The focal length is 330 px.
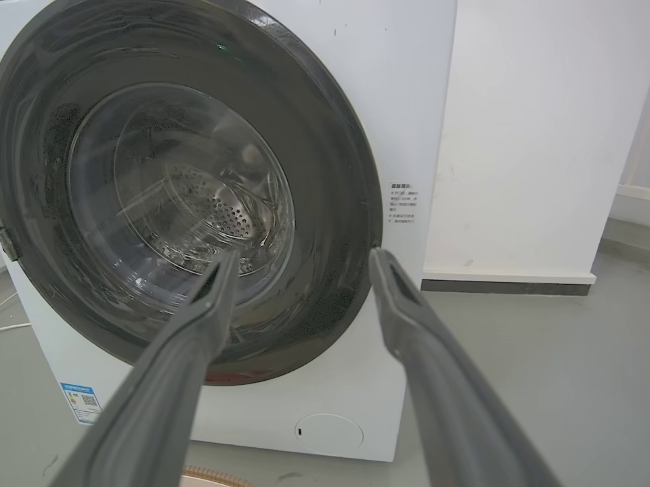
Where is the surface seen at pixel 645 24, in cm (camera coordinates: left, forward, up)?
(-72.6, 76.0, 49.7)

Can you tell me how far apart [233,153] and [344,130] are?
167 millimetres

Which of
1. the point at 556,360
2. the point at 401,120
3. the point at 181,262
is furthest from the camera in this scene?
the point at 556,360

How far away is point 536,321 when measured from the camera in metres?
0.959

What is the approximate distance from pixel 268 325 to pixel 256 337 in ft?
0.094

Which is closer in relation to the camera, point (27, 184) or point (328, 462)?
point (27, 184)

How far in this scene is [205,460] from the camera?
1.944 ft

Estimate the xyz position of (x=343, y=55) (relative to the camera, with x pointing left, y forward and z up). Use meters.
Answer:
(-0.018, 0.329, 0.186)

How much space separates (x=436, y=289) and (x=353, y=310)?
30.94 inches

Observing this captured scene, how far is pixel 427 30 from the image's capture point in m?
0.317

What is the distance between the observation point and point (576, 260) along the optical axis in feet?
3.363

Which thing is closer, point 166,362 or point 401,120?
point 166,362

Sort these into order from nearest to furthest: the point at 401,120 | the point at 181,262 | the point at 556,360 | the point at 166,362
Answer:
1. the point at 166,362
2. the point at 401,120
3. the point at 181,262
4. the point at 556,360

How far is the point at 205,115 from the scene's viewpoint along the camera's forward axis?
1.237ft

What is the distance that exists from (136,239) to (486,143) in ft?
2.835

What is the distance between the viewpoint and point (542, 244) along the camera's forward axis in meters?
1.014

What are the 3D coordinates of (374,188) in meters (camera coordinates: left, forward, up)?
(-0.048, 0.338, 0.055)

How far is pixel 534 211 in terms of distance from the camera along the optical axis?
97.2 cm

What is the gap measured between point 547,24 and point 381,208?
0.781m

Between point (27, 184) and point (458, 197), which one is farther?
point (458, 197)

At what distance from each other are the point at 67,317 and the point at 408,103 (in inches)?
21.13

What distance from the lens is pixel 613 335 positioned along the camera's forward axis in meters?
0.898

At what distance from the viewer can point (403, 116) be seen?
1.141ft
